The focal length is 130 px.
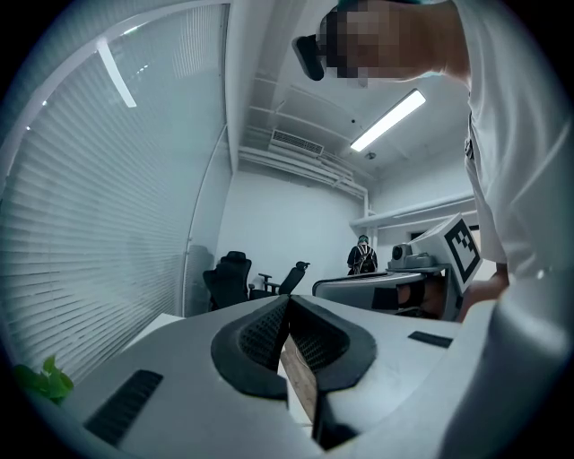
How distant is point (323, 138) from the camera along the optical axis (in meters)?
2.351

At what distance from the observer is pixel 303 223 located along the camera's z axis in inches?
109.00

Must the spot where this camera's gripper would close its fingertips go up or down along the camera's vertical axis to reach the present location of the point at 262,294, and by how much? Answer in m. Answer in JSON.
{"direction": "down", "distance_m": 1.044}

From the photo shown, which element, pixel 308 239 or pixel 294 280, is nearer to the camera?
pixel 294 280

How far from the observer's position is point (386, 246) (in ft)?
8.371

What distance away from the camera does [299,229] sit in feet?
8.927

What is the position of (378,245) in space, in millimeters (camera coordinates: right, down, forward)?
(2095, 384, 2716)

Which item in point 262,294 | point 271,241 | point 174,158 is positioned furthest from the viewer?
point 271,241

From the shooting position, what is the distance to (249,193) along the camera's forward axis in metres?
2.494

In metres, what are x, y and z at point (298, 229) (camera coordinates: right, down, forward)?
(0.226, 0.013, 2.715)

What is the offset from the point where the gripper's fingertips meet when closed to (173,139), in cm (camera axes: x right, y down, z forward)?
(-59.0, -51.1, 38.1)

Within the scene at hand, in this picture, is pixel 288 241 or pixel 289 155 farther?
pixel 288 241

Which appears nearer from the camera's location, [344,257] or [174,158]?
[174,158]

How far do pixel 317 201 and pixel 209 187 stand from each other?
2267 millimetres

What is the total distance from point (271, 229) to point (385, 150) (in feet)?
9.378

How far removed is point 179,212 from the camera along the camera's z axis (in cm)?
75.9

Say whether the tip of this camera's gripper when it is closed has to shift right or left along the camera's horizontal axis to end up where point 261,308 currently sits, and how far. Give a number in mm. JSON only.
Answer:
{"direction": "left", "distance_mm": 25}

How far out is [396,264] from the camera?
14.0 centimetres

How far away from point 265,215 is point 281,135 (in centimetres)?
142.8

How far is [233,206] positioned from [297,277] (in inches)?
67.02

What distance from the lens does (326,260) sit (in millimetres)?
2832

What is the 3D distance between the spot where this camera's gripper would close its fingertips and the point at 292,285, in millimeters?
2228

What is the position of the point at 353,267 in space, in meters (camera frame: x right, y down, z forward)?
(1.007, 0.593, 1.870)

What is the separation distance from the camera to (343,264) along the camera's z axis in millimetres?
2961

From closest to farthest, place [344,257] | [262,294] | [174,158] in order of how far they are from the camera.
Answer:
[174,158] → [262,294] → [344,257]

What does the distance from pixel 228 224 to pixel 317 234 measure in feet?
5.934

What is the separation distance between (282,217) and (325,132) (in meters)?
1.861
